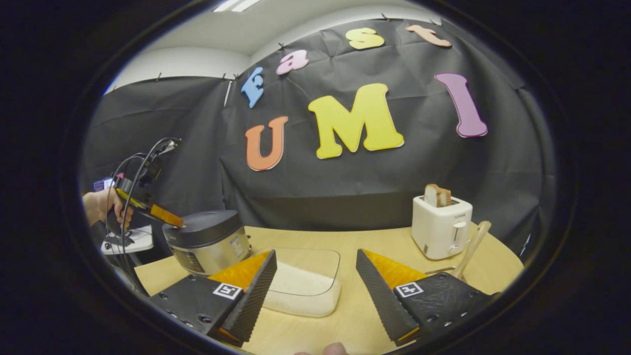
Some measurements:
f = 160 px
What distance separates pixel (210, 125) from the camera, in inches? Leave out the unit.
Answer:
42.4
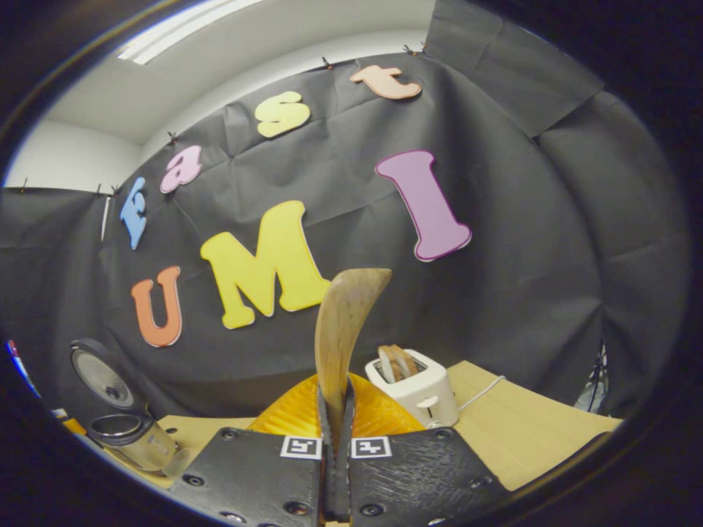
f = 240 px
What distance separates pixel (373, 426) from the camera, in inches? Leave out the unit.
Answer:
3.0
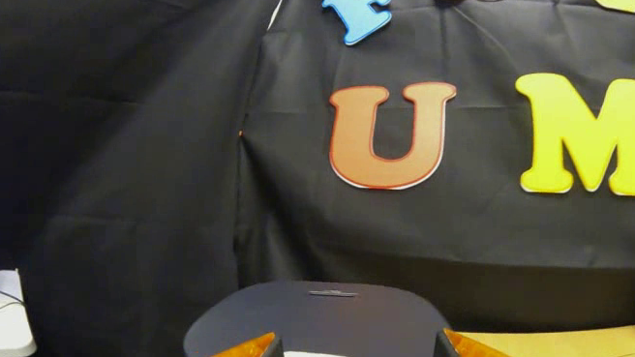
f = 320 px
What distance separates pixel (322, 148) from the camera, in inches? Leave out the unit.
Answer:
30.4
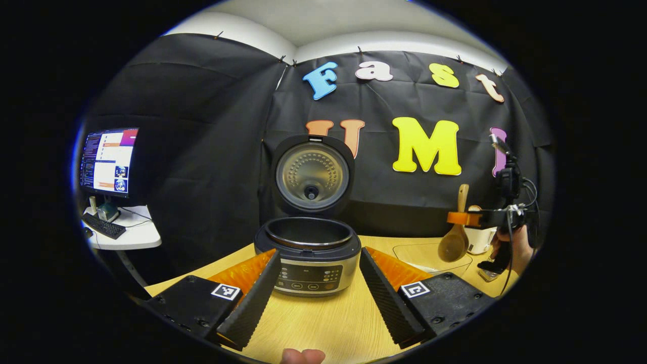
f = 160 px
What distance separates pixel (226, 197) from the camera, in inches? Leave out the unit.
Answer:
29.3
